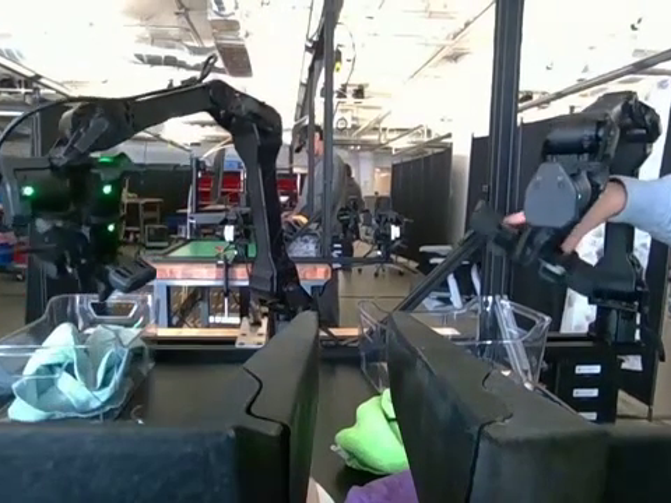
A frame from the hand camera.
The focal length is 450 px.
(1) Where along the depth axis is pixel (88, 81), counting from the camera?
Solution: Estimated at 191.8 inches.
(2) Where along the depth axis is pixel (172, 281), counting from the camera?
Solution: Estimated at 71.0 inches.
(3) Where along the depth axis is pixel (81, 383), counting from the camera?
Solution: Estimated at 20.8 inches.
